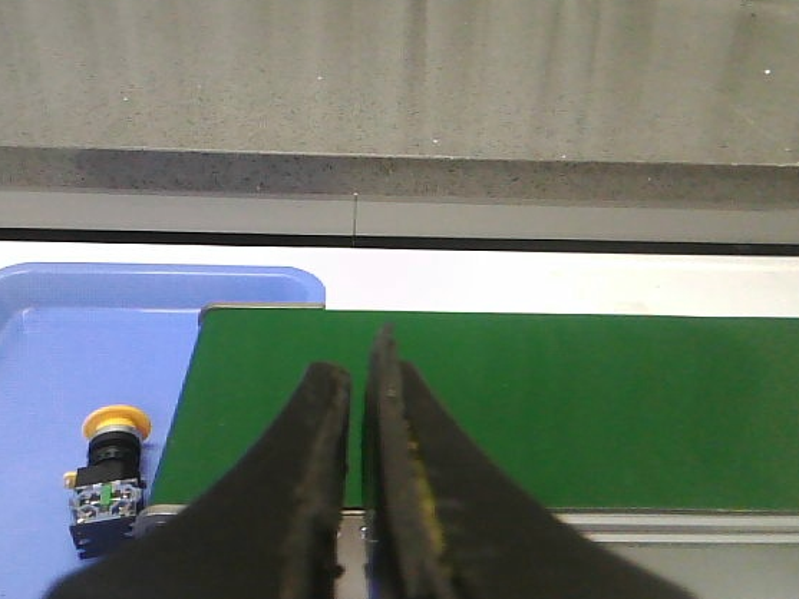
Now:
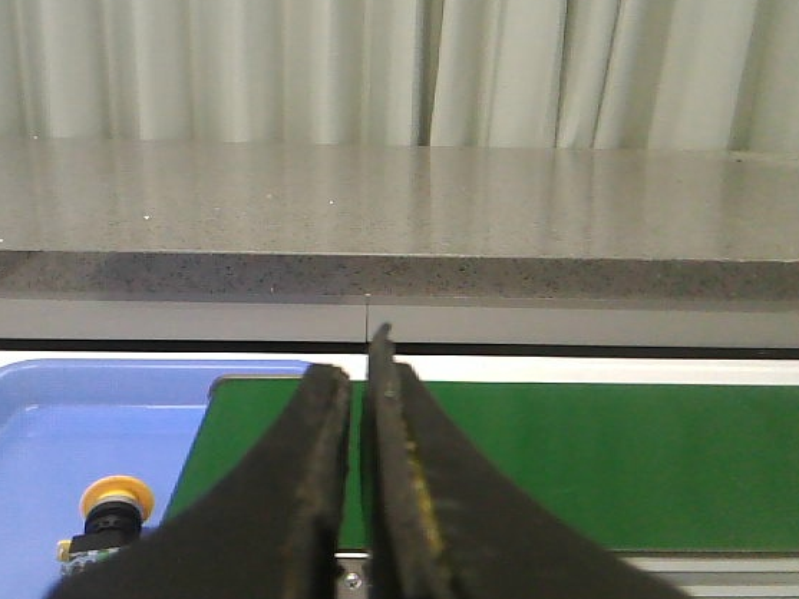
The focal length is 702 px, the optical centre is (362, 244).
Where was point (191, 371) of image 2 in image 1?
[180, 277]
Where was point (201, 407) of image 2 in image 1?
[192, 311]
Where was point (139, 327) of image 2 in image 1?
[127, 221]
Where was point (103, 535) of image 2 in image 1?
[106, 466]
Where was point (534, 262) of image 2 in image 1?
[524, 164]
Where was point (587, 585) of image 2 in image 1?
on the gripper
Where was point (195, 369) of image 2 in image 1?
[184, 275]
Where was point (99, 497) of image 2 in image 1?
[100, 426]
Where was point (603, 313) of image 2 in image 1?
[589, 212]
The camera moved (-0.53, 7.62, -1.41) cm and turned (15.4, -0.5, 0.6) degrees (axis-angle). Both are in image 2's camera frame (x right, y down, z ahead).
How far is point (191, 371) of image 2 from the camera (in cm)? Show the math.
Same point in image 1: (180, 277)
Lens distortion: small
With the camera's turn undone = (180, 277) rotated by (-15.4, 0.5, -0.6) degrees = (179, 475)
Disparity in y = 475 - 371 = 104 px
Pixels from centre = 475 - 244 = 231 px
Depth = (focal length × move down - pixels from centre × move ahead) / disparity = (702 × 7.62 - 231 × (-1.41)) / 104 = (5349.24 - (-325.71)) / 104 = 5674.95 / 104 = 54.6 cm
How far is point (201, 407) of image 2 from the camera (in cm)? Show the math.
Same point in image 1: (192, 311)
Lens distortion: small
With the camera's turn undone = (192, 311) rotated by (-15.4, 0.5, -0.6) degrees = (189, 513)
Disparity in y = 513 - 407 = 106 px
Pixels from centre = 513 - 244 = 269 px
Depth = (focal length × move down - pixels from centre × move ahead) / disparity = (702 × 7.62 - 269 × (-1.41)) / 106 = (5349.24 - (-379.29)) / 106 = 5728.53 / 106 = 54.0 cm
